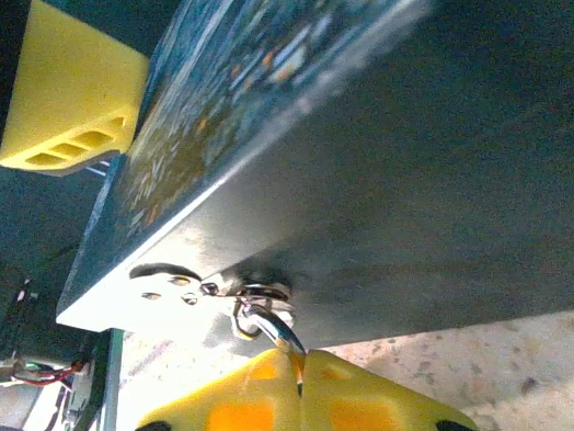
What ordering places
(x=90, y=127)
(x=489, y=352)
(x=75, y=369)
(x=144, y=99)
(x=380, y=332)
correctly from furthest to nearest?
(x=75, y=369) > (x=144, y=99) > (x=90, y=127) > (x=380, y=332) > (x=489, y=352)

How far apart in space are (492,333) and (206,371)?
0.488 feet

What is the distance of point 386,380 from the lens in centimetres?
7.6

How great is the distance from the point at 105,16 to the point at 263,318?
1.988ft

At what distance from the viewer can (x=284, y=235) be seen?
7.1 centimetres

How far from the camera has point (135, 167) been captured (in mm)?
120

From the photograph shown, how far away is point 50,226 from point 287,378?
71.8cm

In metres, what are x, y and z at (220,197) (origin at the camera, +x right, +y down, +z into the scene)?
(-0.010, -0.003, 0.062)

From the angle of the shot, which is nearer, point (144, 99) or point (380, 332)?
point (380, 332)

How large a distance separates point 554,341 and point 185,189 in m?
0.07

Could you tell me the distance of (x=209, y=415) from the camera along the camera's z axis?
69 millimetres

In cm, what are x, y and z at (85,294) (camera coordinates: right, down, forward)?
(-5.5, 2.2, 11.7)

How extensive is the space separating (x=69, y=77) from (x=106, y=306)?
0.07 m

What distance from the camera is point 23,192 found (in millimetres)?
650

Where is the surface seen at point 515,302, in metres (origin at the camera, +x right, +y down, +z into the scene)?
(0.044, 0.017, 0.081)

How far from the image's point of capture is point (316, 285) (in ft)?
0.29

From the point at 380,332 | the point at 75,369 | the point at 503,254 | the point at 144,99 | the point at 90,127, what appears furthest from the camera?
the point at 75,369

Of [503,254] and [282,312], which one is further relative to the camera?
[282,312]

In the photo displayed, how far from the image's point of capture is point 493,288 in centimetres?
7.8

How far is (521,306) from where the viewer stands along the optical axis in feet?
0.27

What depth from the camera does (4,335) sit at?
364 mm

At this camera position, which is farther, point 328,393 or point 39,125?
point 39,125
